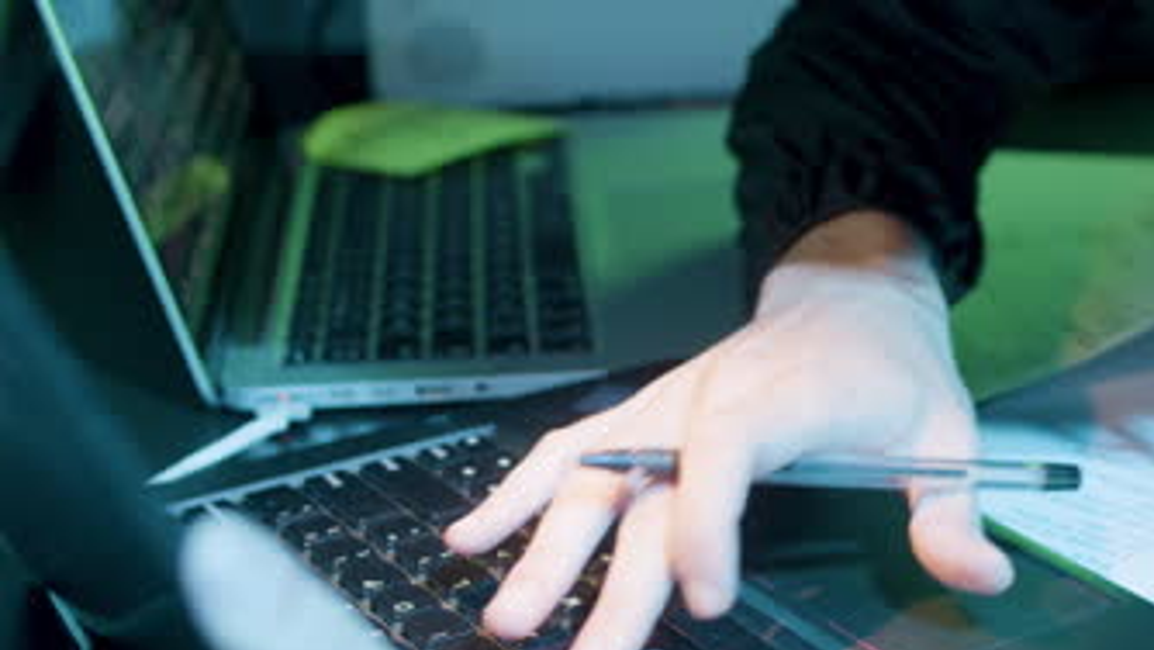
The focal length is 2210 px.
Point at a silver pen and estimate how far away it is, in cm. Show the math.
Pixel: (862, 471)
Edges: (578, 461), (1083, 475)
Size in pixels = √((1083 − 578)² + (475 − 461)²) = 505 px
Actual size ≈ 14.7 cm
Depth = focal length × actual size ÷ size in pixels = 2210 × 14.7 ÷ 505 = 64.3 cm
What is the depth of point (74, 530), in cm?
58.0
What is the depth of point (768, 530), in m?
0.654
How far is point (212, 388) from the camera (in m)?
0.766
